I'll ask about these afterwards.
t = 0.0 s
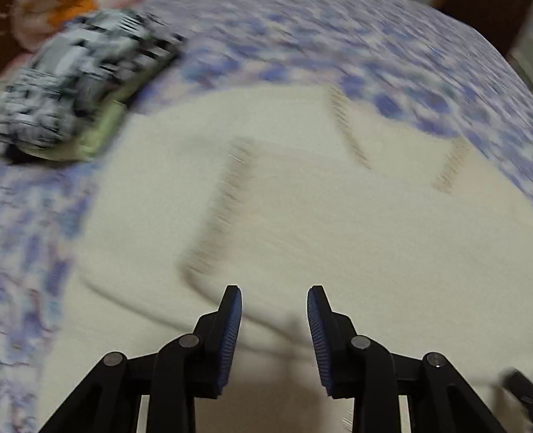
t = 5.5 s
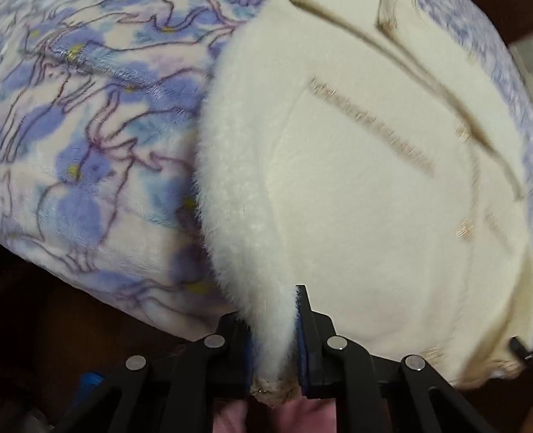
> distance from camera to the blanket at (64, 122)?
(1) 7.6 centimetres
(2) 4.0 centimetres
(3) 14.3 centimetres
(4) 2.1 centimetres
3
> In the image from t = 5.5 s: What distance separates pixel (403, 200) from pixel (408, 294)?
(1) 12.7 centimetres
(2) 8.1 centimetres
2
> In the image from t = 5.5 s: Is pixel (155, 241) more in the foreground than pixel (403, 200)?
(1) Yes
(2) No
1
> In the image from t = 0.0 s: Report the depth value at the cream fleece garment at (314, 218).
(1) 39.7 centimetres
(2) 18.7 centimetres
2
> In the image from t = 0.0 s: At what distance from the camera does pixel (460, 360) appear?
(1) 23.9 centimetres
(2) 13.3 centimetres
2
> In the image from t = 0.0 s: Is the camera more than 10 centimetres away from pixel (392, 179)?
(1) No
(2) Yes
2
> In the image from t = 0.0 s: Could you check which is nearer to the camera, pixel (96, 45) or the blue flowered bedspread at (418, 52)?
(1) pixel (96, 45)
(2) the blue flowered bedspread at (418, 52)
1
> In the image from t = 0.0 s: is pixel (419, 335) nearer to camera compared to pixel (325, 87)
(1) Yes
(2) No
1
